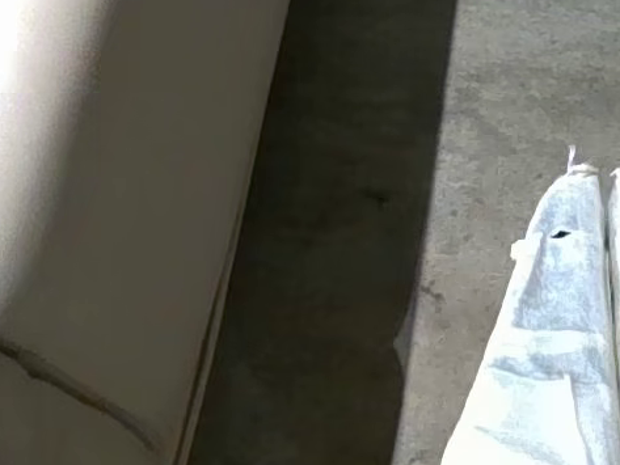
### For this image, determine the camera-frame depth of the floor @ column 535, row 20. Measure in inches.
33.7

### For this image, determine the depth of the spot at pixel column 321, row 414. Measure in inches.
28.1

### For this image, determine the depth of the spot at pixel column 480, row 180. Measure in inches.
30.9

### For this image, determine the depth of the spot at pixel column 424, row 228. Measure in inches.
30.5

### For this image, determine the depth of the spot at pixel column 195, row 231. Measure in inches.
20.8

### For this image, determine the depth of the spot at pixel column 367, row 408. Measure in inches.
27.9

